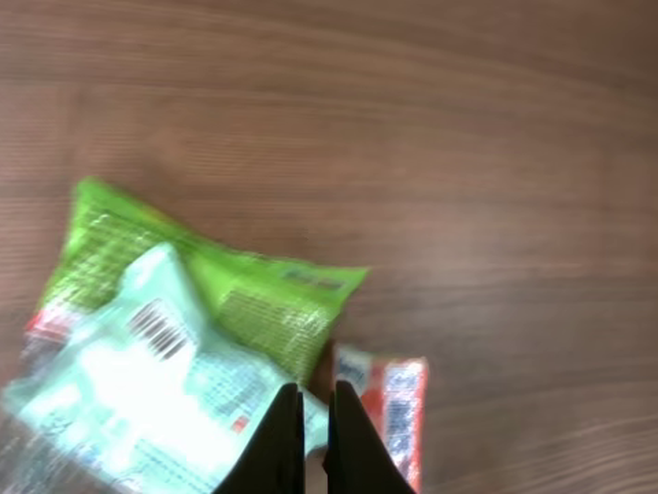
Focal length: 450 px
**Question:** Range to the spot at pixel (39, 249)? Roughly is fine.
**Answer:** 0.20 meters

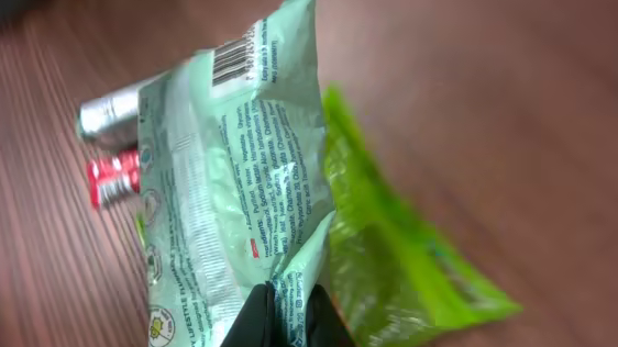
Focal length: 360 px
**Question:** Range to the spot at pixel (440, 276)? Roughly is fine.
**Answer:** 0.18 meters

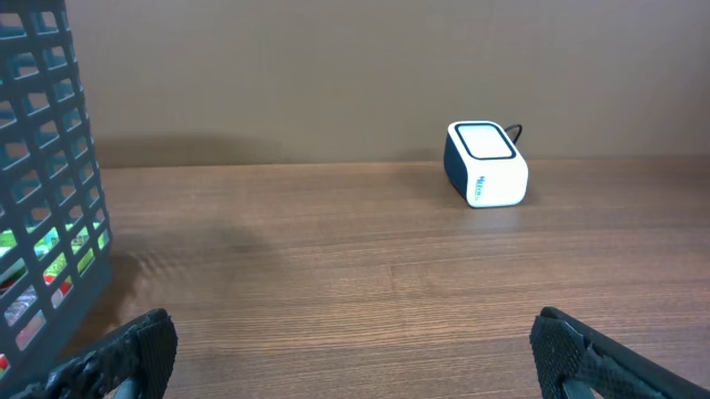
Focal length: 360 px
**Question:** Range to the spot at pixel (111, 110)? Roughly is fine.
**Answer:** 0.56 meters

